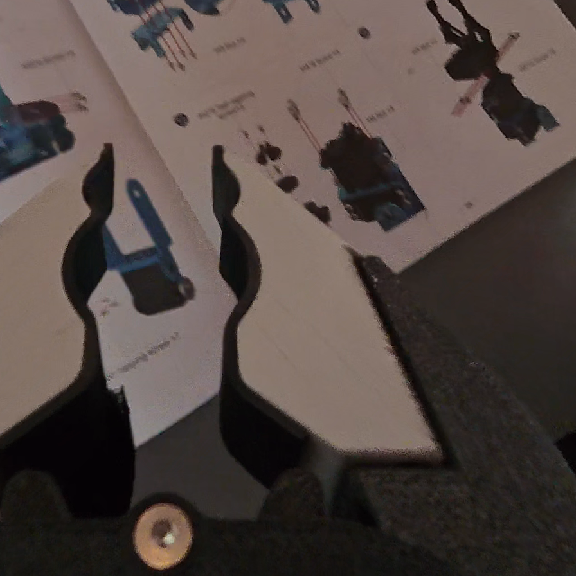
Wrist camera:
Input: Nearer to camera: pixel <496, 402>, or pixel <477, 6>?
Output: pixel <496, 402>
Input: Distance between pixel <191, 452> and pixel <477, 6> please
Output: 0.233 m
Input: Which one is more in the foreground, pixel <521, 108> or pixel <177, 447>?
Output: pixel <177, 447>
